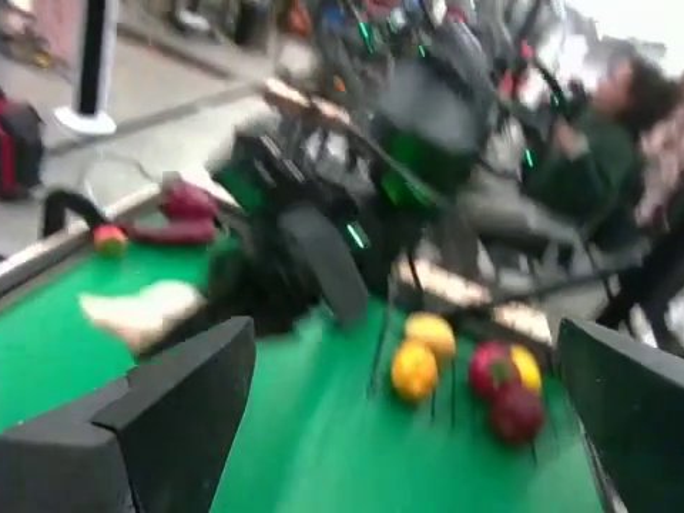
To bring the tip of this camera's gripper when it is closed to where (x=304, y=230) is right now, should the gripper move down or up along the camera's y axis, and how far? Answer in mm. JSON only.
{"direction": "up", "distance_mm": 32}

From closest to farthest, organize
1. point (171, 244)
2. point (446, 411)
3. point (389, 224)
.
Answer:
1. point (389, 224)
2. point (446, 411)
3. point (171, 244)

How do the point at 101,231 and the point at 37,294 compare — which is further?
the point at 101,231

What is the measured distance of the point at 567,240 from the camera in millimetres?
1881

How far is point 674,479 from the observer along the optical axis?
0.227 ft

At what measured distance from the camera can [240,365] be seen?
9.8 cm

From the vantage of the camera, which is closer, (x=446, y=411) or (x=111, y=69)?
(x=446, y=411)

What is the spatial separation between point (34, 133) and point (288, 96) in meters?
1.06

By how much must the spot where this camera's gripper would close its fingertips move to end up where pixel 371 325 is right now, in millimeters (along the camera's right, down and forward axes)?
(28, 83, 578)

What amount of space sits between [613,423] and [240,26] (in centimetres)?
596.5

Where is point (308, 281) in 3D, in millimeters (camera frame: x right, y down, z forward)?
(-15, 12, 219)

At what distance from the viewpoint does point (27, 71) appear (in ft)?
10.29

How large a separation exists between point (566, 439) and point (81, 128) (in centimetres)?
294.1

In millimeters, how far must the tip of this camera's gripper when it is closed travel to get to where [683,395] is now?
55

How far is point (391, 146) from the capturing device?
25.8cm

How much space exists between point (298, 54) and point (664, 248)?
236.73 inches

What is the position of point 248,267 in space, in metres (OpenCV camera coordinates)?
(-0.047, 0.006, 0.240)

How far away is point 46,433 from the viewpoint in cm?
6.0

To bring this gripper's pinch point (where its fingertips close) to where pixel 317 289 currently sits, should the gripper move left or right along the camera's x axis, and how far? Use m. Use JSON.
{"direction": "left", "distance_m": 0.028}

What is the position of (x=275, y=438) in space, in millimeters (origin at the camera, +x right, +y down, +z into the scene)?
(-67, 187, 476)

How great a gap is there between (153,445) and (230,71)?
522.1cm

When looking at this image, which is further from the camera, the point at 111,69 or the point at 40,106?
the point at 111,69

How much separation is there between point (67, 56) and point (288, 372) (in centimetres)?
383.1

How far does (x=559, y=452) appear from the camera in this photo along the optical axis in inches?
23.30

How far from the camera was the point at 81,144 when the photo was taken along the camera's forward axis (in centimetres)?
260.2

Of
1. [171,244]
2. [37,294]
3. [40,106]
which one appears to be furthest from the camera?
[40,106]

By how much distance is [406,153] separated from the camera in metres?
0.26
